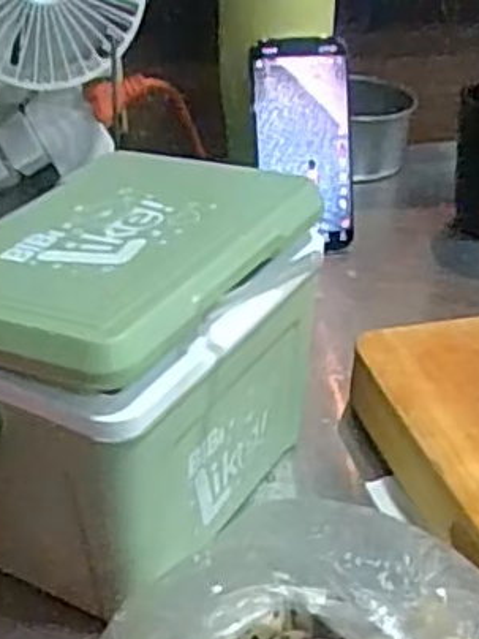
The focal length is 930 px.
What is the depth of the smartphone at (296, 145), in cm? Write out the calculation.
Edges: (318, 37), (327, 250)
Actual size across the view ≈ 15.6 cm
Size in the image = √((327 − 318)² + (250 − 37)²) = 213 px
Depth = focal length × actual size ÷ size in the image = 930 × 15.6 ÷ 213 = 68.1 cm
